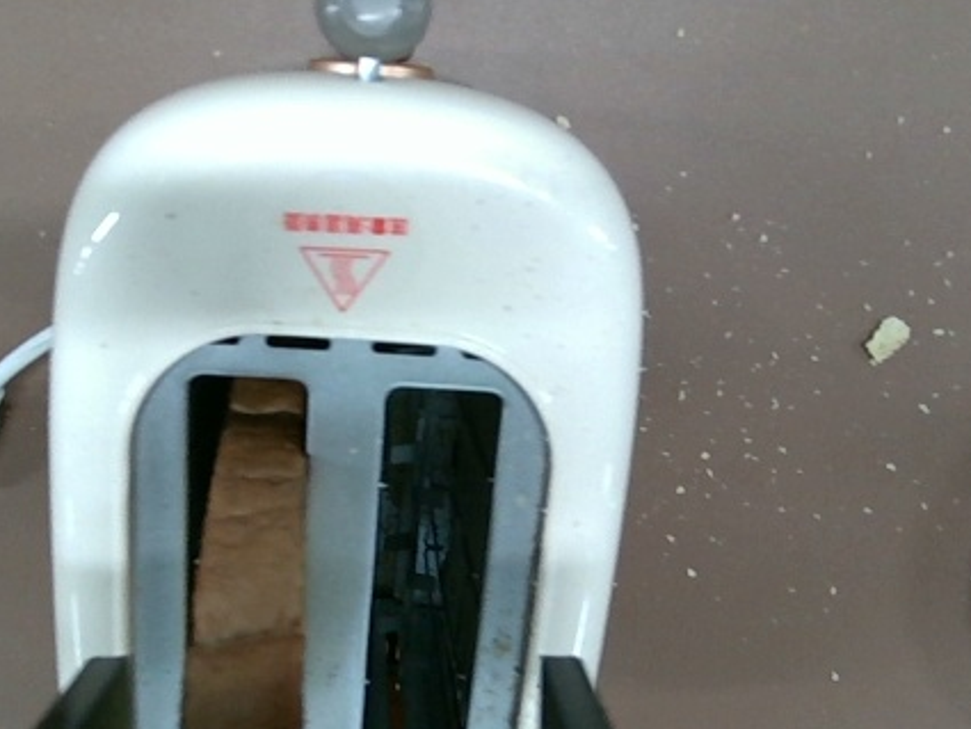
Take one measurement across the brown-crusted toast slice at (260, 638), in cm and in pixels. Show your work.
Actual size ≈ 1.9 cm
Edge pixels: (191, 635), (303, 640)
Apparent size = √((303 − 191)² + (640 − 635)²) = 112 px
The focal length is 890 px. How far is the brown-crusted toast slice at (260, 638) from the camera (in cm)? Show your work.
Distance = focal length × actual size / apparent size = 890 × 1.9 / 112 = 15.1 cm
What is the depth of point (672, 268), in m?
0.342
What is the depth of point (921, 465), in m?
0.368
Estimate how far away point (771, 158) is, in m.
0.331
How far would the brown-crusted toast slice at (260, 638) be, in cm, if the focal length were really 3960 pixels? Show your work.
Distance = focal length × actual size / apparent size = 3960 × 1.9 / 112 = 67.2 cm
